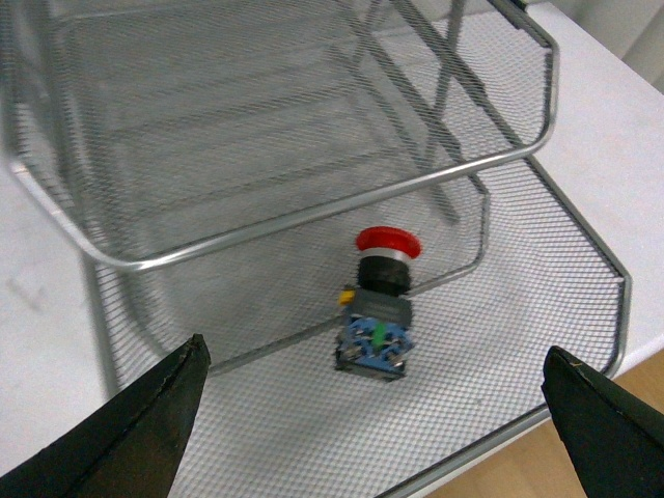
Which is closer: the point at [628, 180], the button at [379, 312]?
The button at [379, 312]

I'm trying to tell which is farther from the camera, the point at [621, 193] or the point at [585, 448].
The point at [621, 193]

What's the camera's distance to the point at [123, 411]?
0.074m

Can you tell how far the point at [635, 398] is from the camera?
0.080m

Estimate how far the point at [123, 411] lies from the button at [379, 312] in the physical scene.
0.152m

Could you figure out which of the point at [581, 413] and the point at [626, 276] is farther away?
The point at [626, 276]

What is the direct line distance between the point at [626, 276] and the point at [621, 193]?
0.253m

